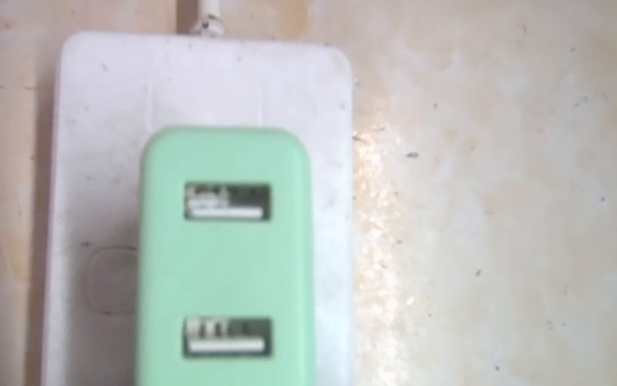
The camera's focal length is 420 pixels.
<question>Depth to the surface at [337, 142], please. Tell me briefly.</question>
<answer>The camera is 0.117 m from the surface at [337, 142].</answer>
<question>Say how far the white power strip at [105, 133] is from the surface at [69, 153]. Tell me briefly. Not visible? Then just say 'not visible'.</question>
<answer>Approximately 0.010 m.</answer>
